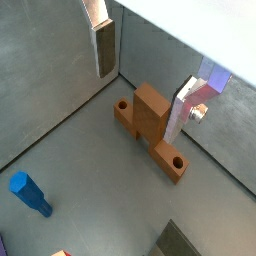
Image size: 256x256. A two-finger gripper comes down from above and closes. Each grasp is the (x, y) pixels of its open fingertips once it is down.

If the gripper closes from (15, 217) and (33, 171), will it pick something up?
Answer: Yes

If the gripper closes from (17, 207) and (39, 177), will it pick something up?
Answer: Yes

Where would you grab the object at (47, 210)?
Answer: [[16, 211], [41, 176]]

